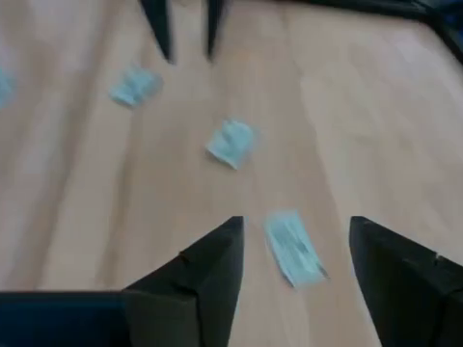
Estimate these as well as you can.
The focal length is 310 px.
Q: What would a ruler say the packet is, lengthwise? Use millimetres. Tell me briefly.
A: End to end, the packet spans about 65 mm.
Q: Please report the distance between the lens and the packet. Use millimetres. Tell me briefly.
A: In camera coordinates, the packet has a depth of 261 mm.
